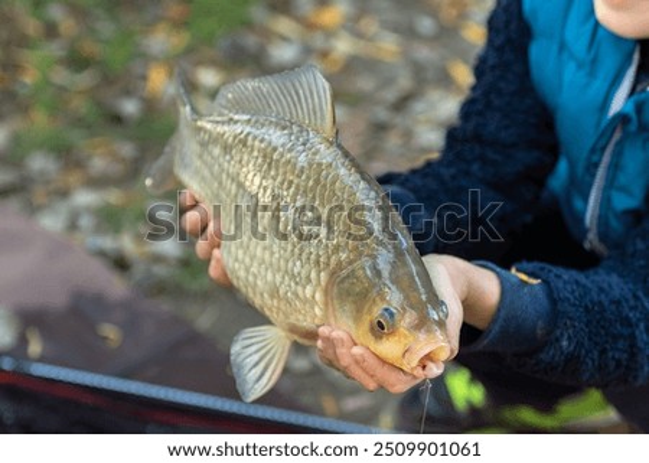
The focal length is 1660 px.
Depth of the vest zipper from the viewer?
About 1.32 m
